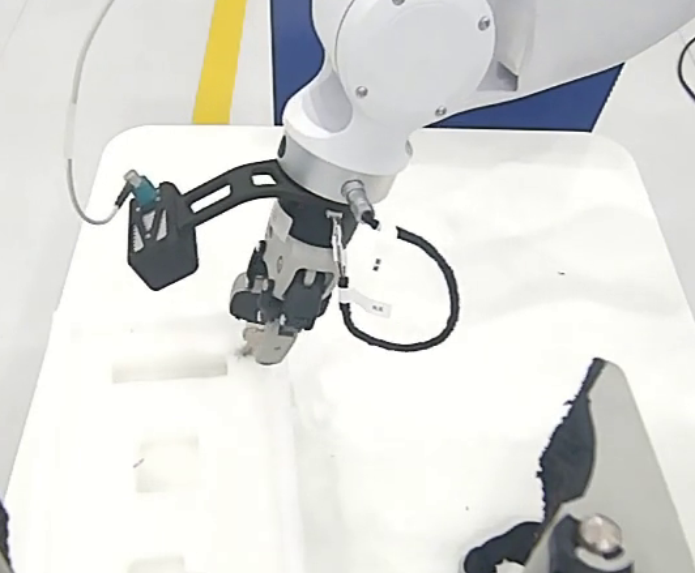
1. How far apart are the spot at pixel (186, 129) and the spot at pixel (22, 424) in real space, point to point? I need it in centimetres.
roughly 71.6 cm
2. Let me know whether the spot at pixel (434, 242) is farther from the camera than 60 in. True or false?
false
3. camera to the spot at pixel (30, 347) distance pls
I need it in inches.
About 47.2 in from the camera.
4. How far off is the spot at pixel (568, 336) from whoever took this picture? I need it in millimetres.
593 mm from the camera.
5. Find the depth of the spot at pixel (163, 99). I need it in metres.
Somewhere near 1.682 m.
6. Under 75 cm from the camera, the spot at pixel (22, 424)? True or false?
false
